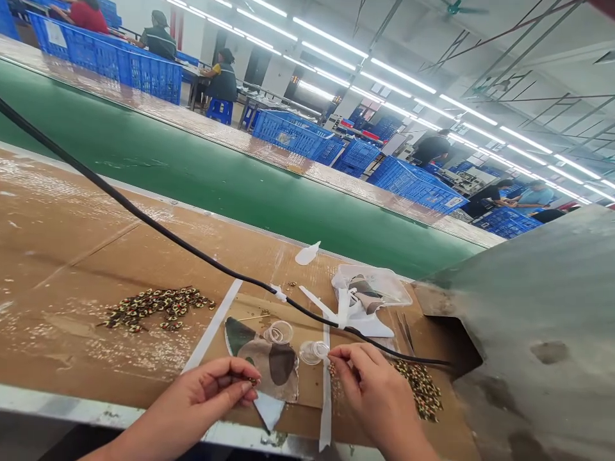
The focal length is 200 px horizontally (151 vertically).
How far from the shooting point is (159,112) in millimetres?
931

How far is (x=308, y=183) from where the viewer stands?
0.934m

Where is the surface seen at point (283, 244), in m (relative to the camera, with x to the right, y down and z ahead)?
(-0.062, 0.046, 0.509)

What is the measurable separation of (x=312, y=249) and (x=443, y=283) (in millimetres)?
355

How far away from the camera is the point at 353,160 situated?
299.9 centimetres

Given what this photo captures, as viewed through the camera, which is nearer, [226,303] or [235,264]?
[226,303]

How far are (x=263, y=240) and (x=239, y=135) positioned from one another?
103.9 centimetres

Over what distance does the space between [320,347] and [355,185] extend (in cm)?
110.0

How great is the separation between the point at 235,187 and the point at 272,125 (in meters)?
0.832

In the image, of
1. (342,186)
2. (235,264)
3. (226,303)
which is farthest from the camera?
(342,186)

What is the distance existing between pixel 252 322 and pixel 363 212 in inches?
30.66

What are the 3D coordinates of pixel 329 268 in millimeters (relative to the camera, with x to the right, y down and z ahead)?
(52, 124, 509)

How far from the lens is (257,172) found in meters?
0.791

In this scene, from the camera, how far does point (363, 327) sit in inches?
15.86

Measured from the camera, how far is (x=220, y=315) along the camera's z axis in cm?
30.9

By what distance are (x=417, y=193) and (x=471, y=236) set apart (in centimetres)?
49.4

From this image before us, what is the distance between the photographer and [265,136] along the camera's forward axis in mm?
1226

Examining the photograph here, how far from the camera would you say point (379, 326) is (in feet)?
1.359

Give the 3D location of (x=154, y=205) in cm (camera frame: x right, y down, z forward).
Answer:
(-34.3, -7.5, 43.1)

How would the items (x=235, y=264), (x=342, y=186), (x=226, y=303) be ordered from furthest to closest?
(x=342, y=186) → (x=235, y=264) → (x=226, y=303)

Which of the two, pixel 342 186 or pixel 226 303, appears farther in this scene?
pixel 342 186

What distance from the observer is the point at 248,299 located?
350 millimetres
